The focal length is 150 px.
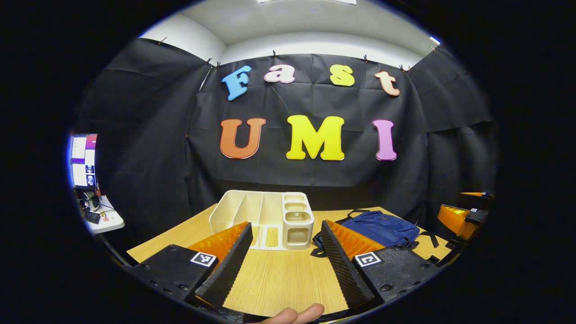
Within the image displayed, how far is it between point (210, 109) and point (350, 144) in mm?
965

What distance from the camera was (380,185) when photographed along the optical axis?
30.48 inches

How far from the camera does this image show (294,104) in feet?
2.690

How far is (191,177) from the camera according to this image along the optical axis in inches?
32.47

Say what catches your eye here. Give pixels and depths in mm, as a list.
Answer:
- white bookshelf [263,220]: 600 mm

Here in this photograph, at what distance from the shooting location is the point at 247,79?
2.763ft

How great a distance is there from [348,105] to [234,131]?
74.7cm

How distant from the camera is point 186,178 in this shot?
0.808 metres

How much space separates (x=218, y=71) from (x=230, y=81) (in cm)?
23.2

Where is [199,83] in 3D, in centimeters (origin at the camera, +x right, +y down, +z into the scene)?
(-69.6, -73.2, 79.3)

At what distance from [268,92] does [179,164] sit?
80.4 centimetres

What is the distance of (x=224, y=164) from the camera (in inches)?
32.82

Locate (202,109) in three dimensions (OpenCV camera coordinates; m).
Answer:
(-0.608, -0.448, 0.824)

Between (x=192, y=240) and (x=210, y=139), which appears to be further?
(x=210, y=139)

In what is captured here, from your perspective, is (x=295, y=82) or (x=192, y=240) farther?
(x=295, y=82)

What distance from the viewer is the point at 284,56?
81.6 cm

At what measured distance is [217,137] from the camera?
2.752 ft

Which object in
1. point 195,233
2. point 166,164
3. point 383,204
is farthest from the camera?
point 383,204
